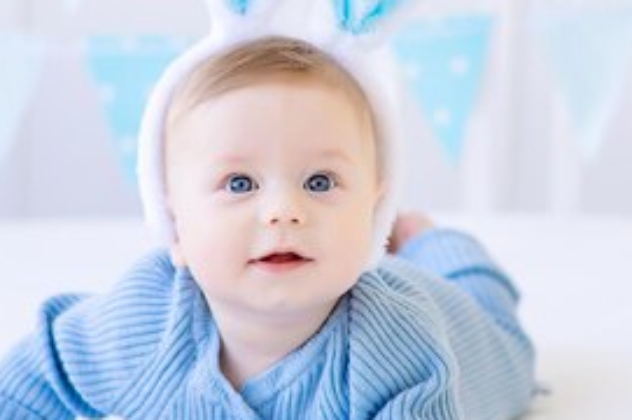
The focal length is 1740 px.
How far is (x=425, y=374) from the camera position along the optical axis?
1.08 meters

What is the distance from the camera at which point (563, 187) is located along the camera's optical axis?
2252 millimetres

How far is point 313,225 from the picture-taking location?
3.24 ft

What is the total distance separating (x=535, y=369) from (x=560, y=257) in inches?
19.7

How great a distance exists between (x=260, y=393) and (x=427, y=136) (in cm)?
179

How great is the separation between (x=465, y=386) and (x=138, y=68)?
93 cm

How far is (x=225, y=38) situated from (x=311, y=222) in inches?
4.8

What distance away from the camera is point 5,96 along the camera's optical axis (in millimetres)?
2085

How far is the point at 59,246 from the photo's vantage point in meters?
1.99

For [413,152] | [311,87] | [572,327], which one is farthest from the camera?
[413,152]

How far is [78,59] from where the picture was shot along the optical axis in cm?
287

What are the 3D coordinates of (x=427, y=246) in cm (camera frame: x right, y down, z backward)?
(10, 3, -151)

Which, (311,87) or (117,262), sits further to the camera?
(117,262)

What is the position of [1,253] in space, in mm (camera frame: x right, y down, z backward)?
(-352, 48, -1945)

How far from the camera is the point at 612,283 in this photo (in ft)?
5.93

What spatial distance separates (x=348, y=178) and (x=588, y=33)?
109cm

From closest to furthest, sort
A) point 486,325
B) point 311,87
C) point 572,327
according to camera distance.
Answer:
point 311,87
point 486,325
point 572,327

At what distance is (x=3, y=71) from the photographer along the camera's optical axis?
2.08 metres

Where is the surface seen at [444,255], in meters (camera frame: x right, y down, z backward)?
(0.11, 0.04, -1.47)

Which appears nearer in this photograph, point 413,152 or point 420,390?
point 420,390

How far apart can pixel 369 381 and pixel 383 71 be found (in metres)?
1.16

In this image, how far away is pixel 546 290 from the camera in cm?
178

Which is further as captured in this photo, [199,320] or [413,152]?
[413,152]
